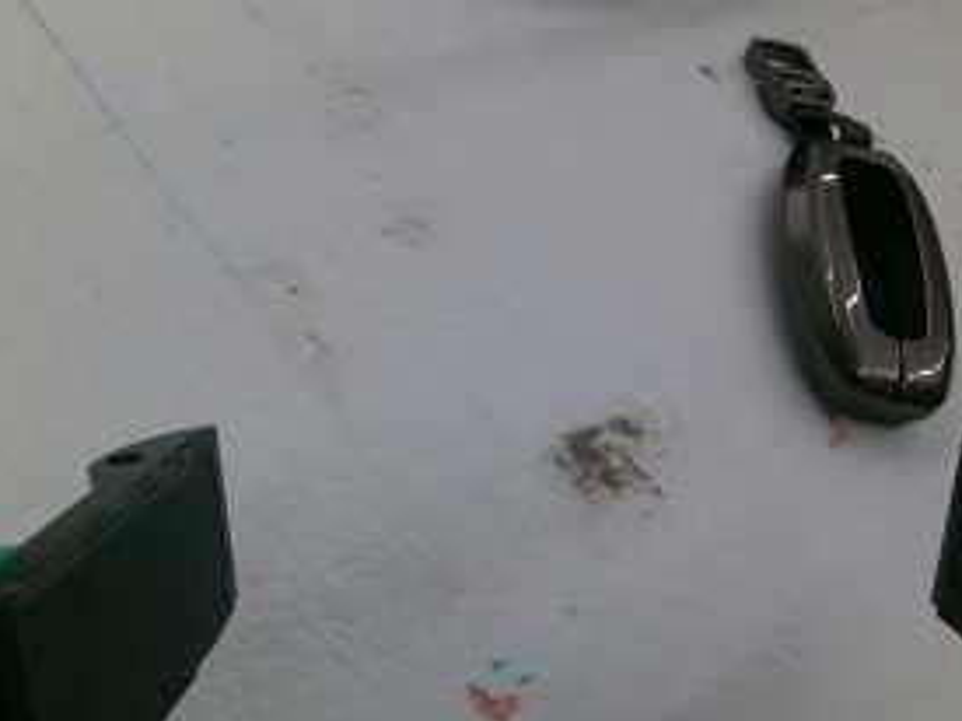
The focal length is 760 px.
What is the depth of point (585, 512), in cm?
14.8
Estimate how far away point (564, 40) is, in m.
0.24
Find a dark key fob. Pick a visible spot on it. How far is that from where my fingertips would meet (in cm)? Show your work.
Where the fingertips would meet: at (572, 470), depth ≈ 11.4 cm
Dark key fob: at (858, 236), depth ≈ 18.6 cm
Ahead = object depth - fingertip depth = 18.6 - 11.4 = 7.2 cm
Right of the fingertips ≈ 7.7 cm
Down from the fingertips ≈ -5.3 cm
Total distance = √(ahead² + right² + down²) = √(7.2² + 7.7² + (-5.3)²) = 11.8 cm
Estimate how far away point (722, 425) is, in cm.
16.6
